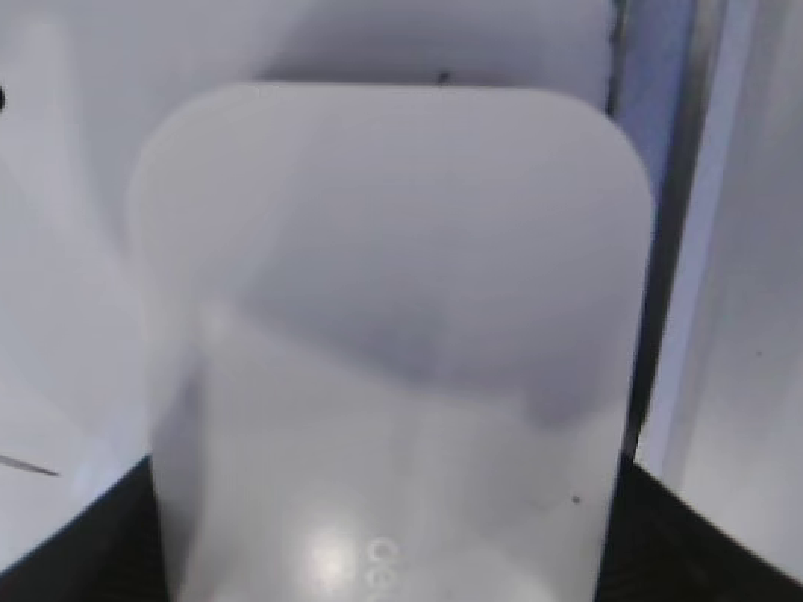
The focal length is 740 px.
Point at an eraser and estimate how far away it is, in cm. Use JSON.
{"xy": [393, 410], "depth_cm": 9.6}
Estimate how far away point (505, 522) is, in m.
0.101
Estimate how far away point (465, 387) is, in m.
0.095
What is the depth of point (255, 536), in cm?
10.2
